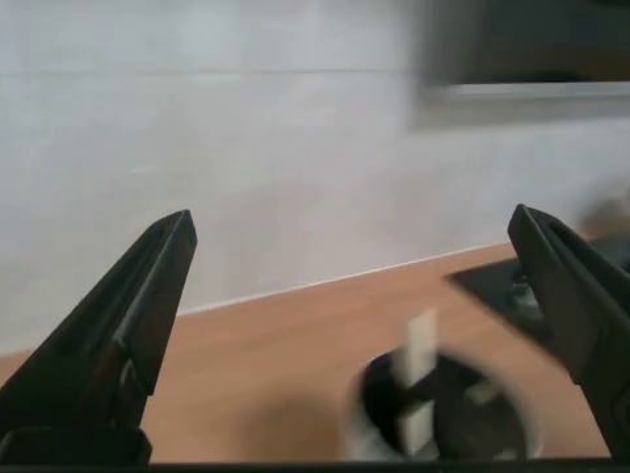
<question>what depth is the spot at column 250, row 235 at
a) 1.344m
b) 0.800m</question>
<answer>b</answer>
<question>How far does the camera sit from the spot at column 194, row 417?
a) 0.926m
b) 0.547m
c) 0.191m
d) 0.323m</question>
<answer>b</answer>
<question>I'm trying to figure out if the spot at column 390, row 326 or the spot at column 101, row 133 is closer to the camera. Which?
a) the spot at column 390, row 326
b) the spot at column 101, row 133</question>
<answer>b</answer>
<question>Range to the spot at column 100, row 66?
a) 0.294m
b) 0.576m</question>
<answer>b</answer>
